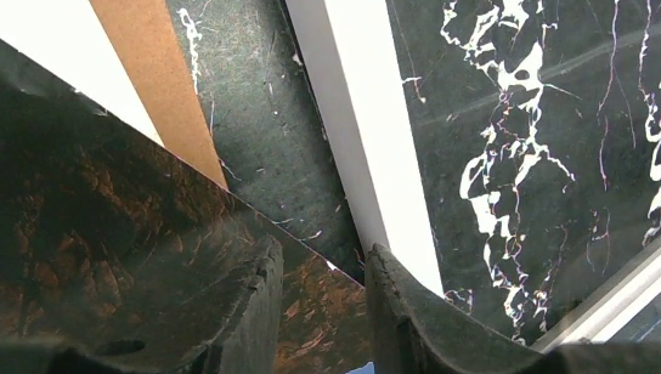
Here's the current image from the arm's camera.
Input: Q: distance between the surface at (78, 315) and the surface at (141, 113)? Use inches.
Output: About 2.6 inches.
Input: depth of the surface at (141, 113)
Use inches.
Output: Its depth is about 5.7 inches.
Input: Tell me the distance from the viewpoint to the surface at (657, 23). Use inches.
Output: It's roughly 10.6 inches from the lens.
Input: What's the depth of the surface at (524, 148) in this frame? Use inches.
Output: Somewhere near 9.9 inches.
Input: Estimate depth: the surface at (210, 350). Use inches.
Output: 2.8 inches.
